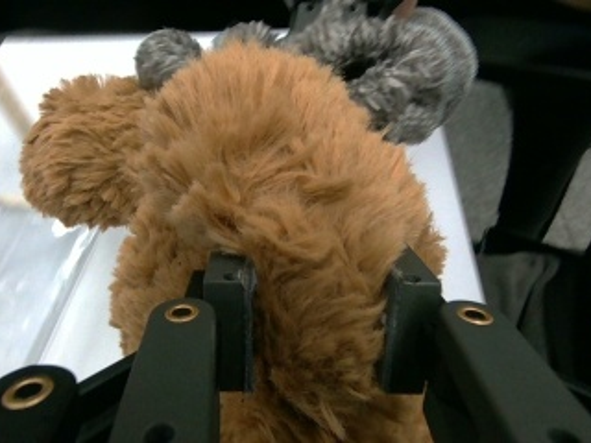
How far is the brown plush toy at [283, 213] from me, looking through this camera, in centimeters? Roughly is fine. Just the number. 9
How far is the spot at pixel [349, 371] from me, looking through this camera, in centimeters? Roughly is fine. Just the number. 9
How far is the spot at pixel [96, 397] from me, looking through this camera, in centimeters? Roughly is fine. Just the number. 6
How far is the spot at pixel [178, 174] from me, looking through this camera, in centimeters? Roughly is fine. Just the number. 9
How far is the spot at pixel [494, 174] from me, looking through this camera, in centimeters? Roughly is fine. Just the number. 117
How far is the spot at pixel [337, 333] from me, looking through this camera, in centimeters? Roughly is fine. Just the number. 9
